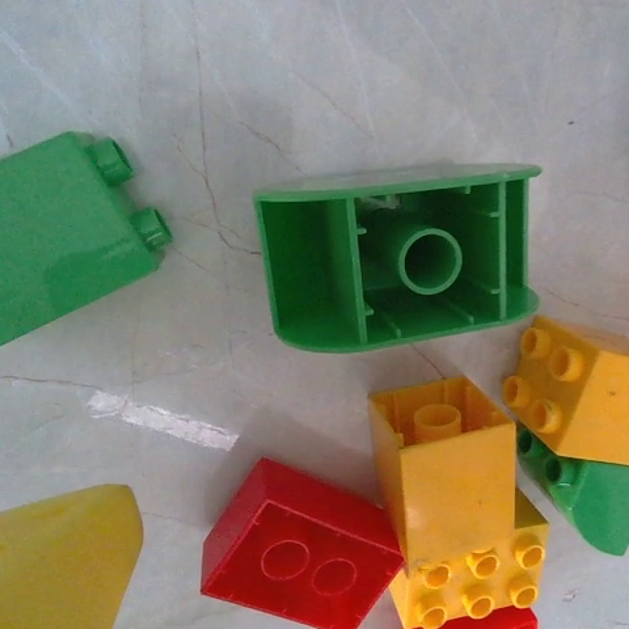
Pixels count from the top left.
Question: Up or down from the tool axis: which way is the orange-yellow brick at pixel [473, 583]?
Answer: down

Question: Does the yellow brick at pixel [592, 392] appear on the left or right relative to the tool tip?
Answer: right

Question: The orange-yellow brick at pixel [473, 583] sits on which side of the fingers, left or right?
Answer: right

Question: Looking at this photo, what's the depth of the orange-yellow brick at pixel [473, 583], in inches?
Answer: about 6.4 inches

